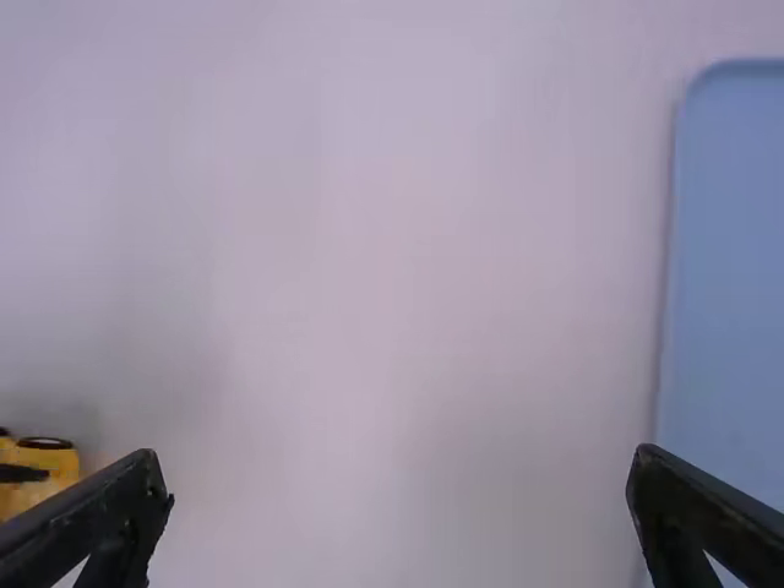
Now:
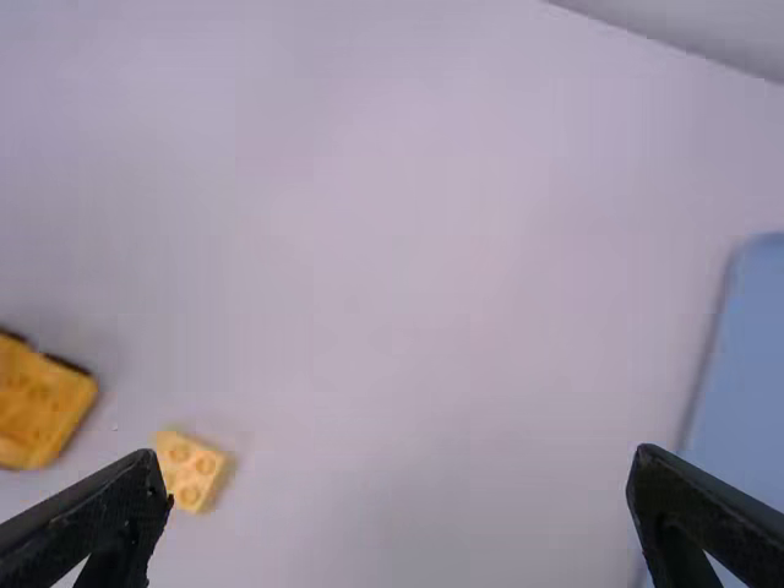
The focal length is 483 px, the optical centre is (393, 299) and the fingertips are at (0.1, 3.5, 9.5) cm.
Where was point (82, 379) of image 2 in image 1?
[62, 452]
